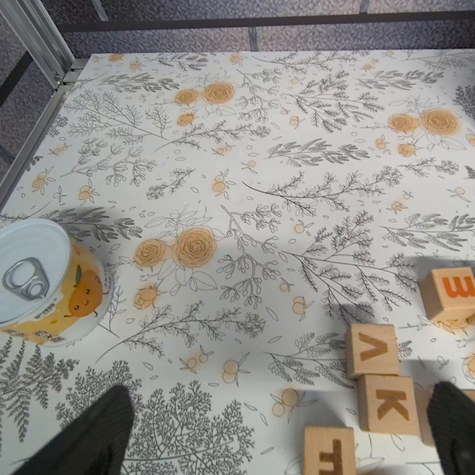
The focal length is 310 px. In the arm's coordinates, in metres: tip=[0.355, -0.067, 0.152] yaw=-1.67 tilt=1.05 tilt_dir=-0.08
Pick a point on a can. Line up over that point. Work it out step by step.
Can: at (33, 284)
Going straight down, the gripper lands at: (285, 418)
Gap right in the image ≈ -0.168 m
Gap up in the image ≈ 0.073 m
Image right, in the arm's axes = (cos(yaw), sin(yaw)) = (cos(-1.67), sin(-1.67)) = (-0.099, -0.995)
Image up, in the arm's axes = (-sin(yaw), cos(yaw)) = (0.995, -0.099)
Move = gap right × image right + gap up × image up = -0.168 × (-0.099, -0.995) + 0.073 × (0.995, -0.099) = (0.089, 0.160) m
New position = tip + move = (0.355, -0.067) + (0.089, 0.160) = (0.444, 0.093) m
Length of the move = √(0.089² + 0.160²) = 0.183 m
Lined up before moving (within 0.02 m)? 0.183 ≥ 0.02, so no
